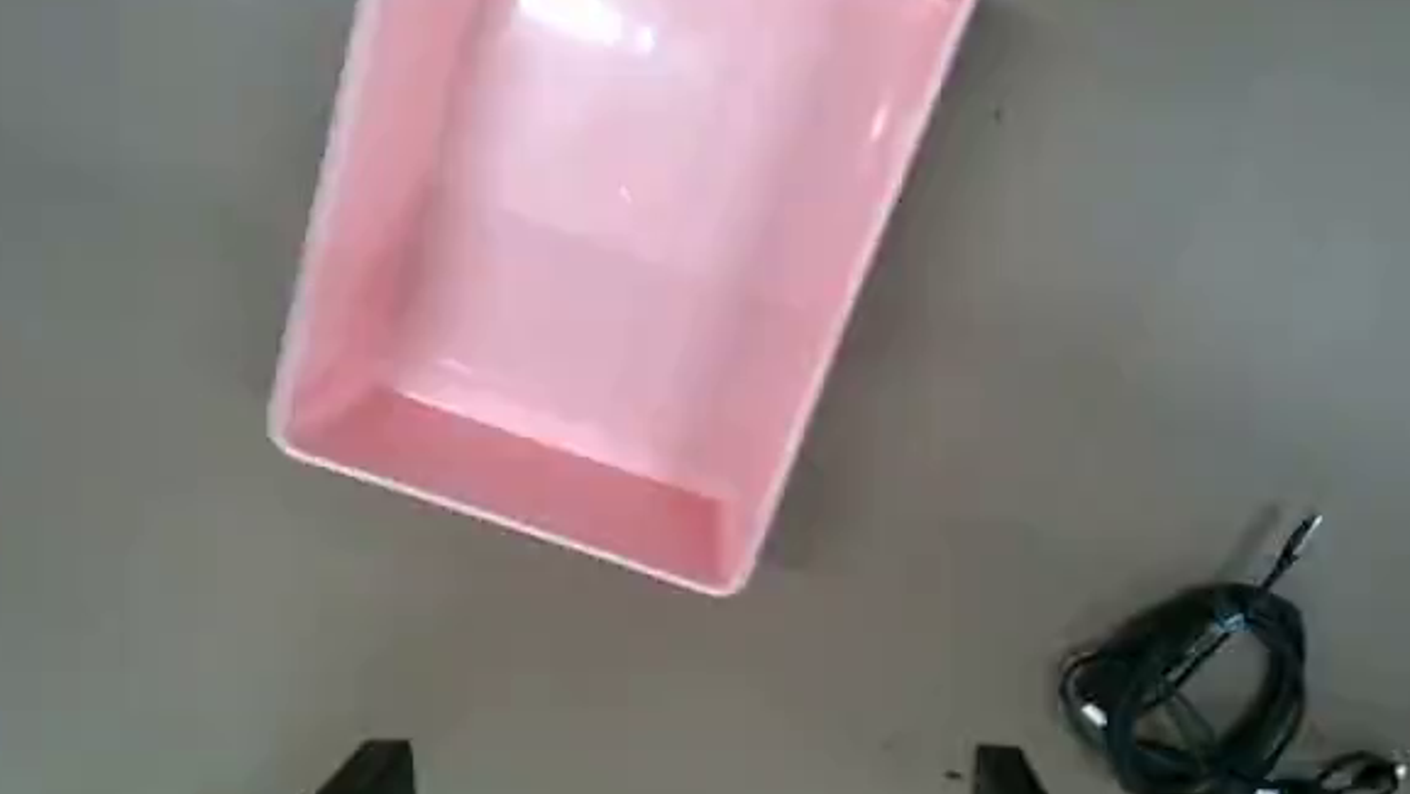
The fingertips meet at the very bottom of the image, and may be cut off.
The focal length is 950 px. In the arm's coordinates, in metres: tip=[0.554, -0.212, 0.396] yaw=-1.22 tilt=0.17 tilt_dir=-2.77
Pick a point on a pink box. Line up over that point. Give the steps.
Pink box: pixel (643, 76)
Spot straight below the gripper: (744, 339)
Offset right in the picture ≈ -0.051 m
Offset up in the picture ≈ 0.139 m
Picture right, in the arm's axes = (cos(yaw), sin(yaw)) = (cos(-1.22), sin(-1.22)) = (0.344, -0.939)
Picture up, in the arm's axes = (-sin(yaw), cos(yaw)) = (0.939, 0.344)
Move = offset right × picture right + offset up × picture up = -0.051 × (0.344, -0.939) + 0.139 × (0.939, 0.344) = (0.113, 0.096) m
Target = tip + move = (0.554, -0.212) + (0.113, 0.096) = (0.667, -0.116) m
Distance to move = √(0.113² + 0.096²) = 0.148 m
Lined up before the move (within 0.02 m)? 0.148 ≥ 0.02, so no
